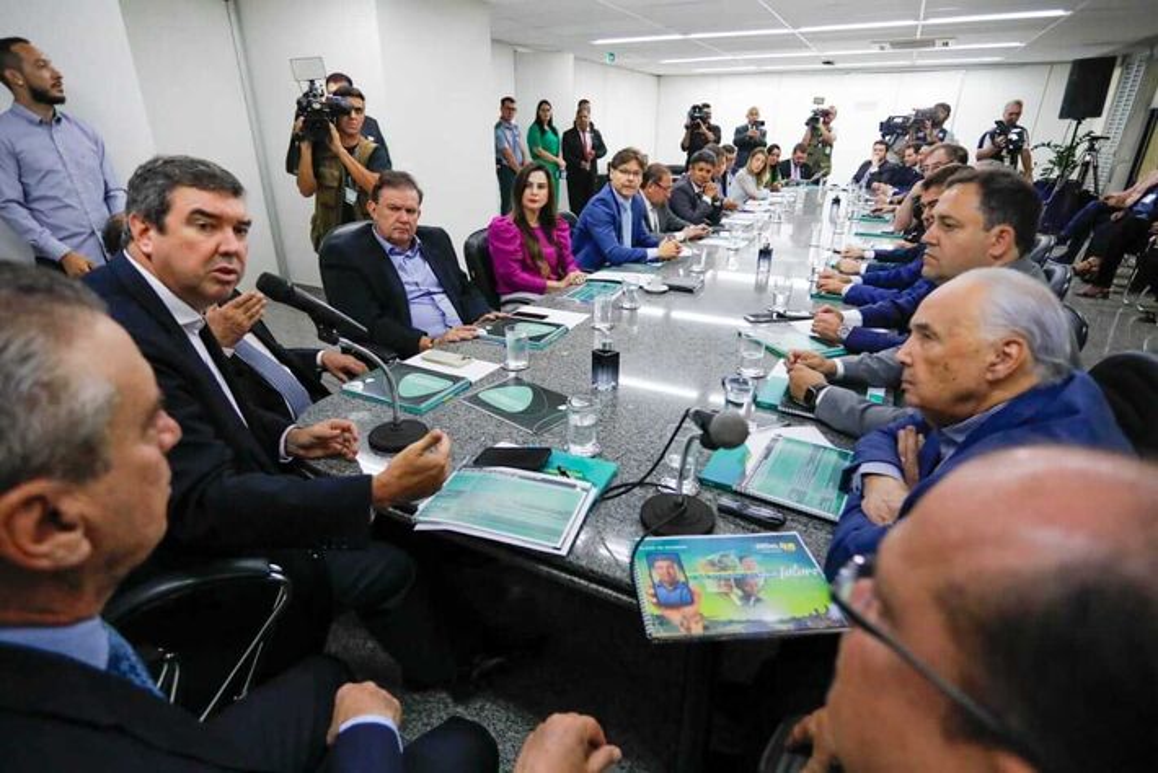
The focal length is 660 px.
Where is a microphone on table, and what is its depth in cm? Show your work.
Location: (331, 335)
Opposite edges: (268, 273), (413, 441)
Size in the image = sqrt((413 - 268)^2 + (441 - 273)^2) = 222 px
Real size ≈ 39.8 cm
Distance from the camera = focal length * real size / size in the image = 660 * 39.8 / 222 = 118.3 cm
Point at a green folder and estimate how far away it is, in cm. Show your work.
Location: (410, 387)
Opposite edges: (343, 387), (468, 388)
Size in the image = sqrt((468 - 343)^2 + (388 - 387)^2) = 125 px
Real size ≈ 25.6 cm
Distance from the camera = focal length * real size / size in the image = 660 * 25.6 / 125 = 135.2 cm
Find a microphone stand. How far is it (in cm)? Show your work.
Location: (390, 428)
Opposite edges: (318, 322), (406, 446)
Size in the image = sqrt((406 - 318)^2 + (446 - 322)^2) = 152 px
Real size ≈ 26.6 cm
Distance from the camera = focal length * real size / size in the image = 660 * 26.6 / 152 = 115.5 cm
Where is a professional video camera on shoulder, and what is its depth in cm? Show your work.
Location: (317, 100)
Opposite edges: (307, 57), (325, 142)
Size in the image = sqrt((325 - 307)^2 + (142 - 57)^2) = 87 px
Real size ≈ 33.9 cm
Distance from the camera = focal length * real size / size in the image = 660 * 33.9 / 87 = 257.2 cm
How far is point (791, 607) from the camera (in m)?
0.831
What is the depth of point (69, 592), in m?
0.612
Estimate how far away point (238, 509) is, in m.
0.949
